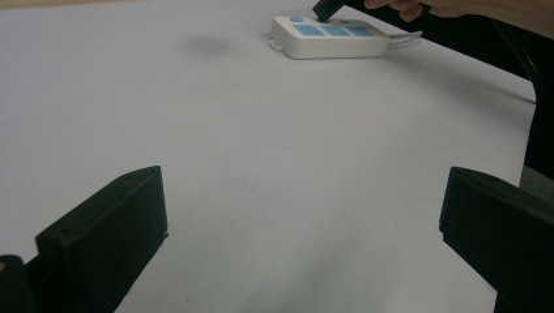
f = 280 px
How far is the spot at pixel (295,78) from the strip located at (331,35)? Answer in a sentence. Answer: From the spot at pixel (295,78) to the strip located at (331,35) it is 91 millimeters.
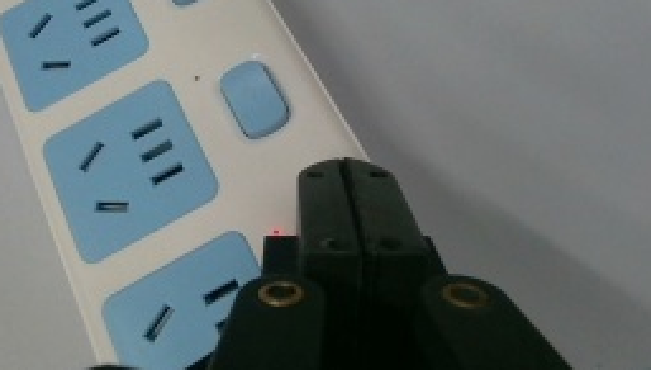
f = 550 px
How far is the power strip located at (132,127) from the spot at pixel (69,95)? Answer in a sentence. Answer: From the power strip located at (132,127) to the spot at pixel (69,95) it is 20 millimeters.
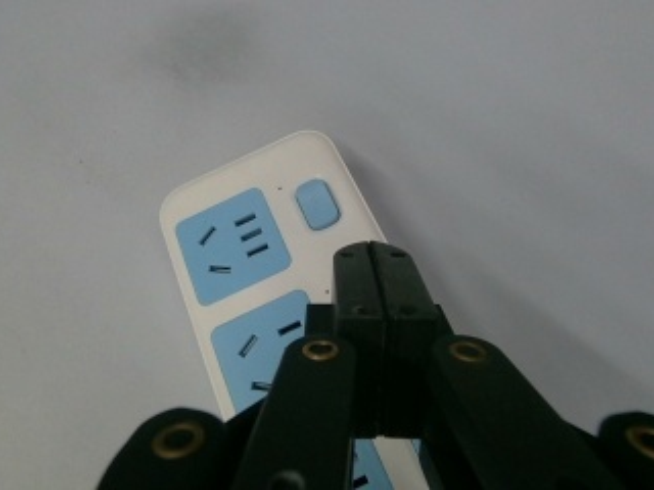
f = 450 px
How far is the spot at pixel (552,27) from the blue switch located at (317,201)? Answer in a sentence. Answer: From the spot at pixel (552,27) to the blue switch located at (317,201) it is 140 millimeters.
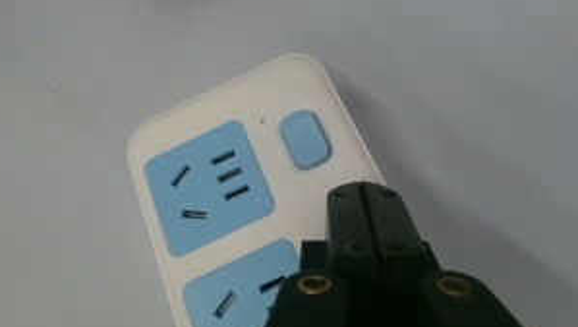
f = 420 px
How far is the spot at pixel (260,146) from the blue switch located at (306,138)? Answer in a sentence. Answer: From the spot at pixel (260,146) to the blue switch located at (306,138) it is 15 millimeters.
